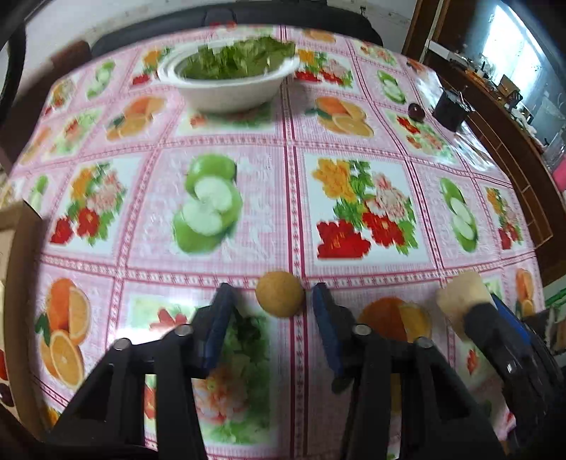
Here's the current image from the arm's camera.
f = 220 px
Query: What is the depth value of pixel (149, 388) in millimetres?
Result: From where the picture was taken, pixel (149, 388) is about 93 millimetres away.
Query: What is the depth value of pixel (352, 56) in millimetres?
Result: From where the picture was taken, pixel (352, 56) is about 266 millimetres away.
Query: What is the depth value of pixel (300, 355) in millimetres?
Result: From where the picture was taken, pixel (300, 355) is about 112 millimetres away.
Query: What is the depth value of pixel (294, 130) in millimetres?
Result: From where the picture was taken, pixel (294, 130) is about 192 millimetres away.
Query: What is the depth value of pixel (226, 135) in millimetres?
Result: From where the picture was taken, pixel (226, 135) is about 184 millimetres away.
Query: What is the depth value of pixel (391, 105) in millimetres?
Result: From where the picture was taken, pixel (391, 105) is about 248 millimetres away.
